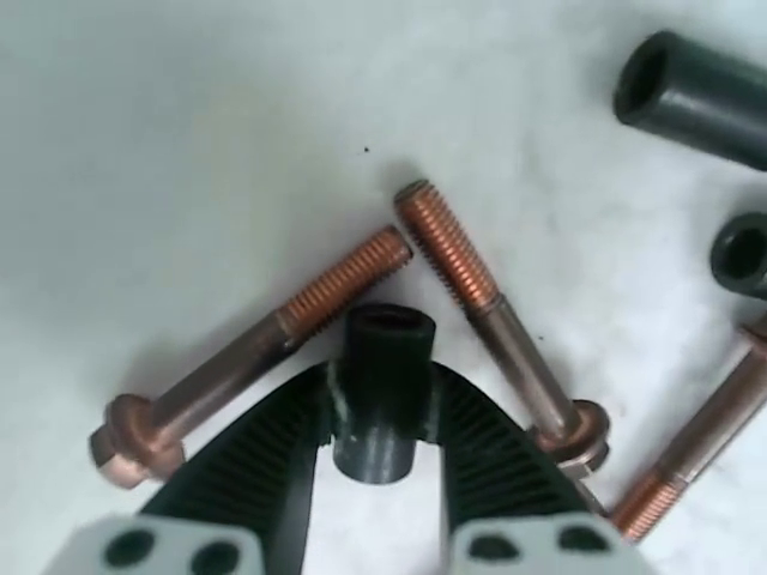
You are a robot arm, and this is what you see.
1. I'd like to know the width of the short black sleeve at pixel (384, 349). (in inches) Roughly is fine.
1 inch
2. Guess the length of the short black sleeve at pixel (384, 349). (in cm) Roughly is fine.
4 centimetres
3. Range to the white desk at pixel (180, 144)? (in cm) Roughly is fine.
12 centimetres
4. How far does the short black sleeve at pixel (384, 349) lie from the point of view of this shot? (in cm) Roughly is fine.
11 centimetres
